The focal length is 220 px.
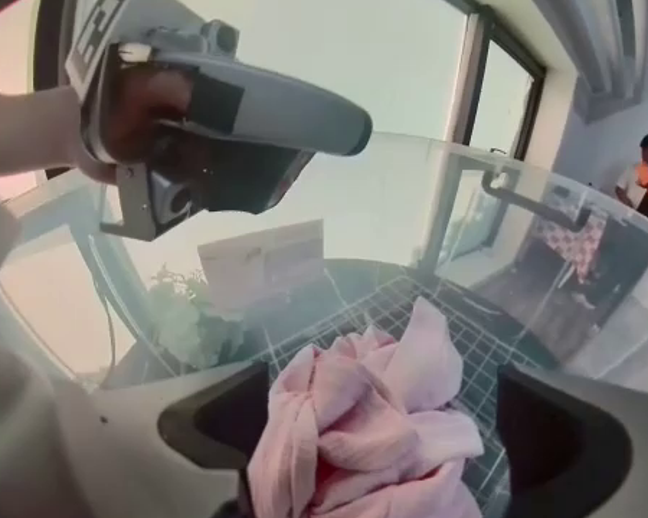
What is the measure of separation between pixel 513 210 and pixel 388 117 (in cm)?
80.9

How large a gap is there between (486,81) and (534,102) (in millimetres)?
677

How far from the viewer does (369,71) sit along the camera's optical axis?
0.701 m

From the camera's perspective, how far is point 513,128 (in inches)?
42.46

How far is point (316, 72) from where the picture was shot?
2.162 feet

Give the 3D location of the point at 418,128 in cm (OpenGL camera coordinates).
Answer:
(43.8, 65.1, -90.7)

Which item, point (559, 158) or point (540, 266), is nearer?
point (540, 266)

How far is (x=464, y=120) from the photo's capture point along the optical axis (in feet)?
2.812

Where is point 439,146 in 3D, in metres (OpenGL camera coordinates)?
(0.189, 0.196, -0.310)

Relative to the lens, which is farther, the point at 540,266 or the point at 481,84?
the point at 481,84

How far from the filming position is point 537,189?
20.8cm

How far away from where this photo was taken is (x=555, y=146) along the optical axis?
93.8 centimetres

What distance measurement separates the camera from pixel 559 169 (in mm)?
1007

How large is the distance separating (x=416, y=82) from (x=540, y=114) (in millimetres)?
1245

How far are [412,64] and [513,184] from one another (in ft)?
2.945

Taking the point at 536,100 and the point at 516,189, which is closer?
the point at 516,189

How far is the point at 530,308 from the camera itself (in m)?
0.252

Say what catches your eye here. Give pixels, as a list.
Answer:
- cloth (372,469)
- closed beak (248,125)
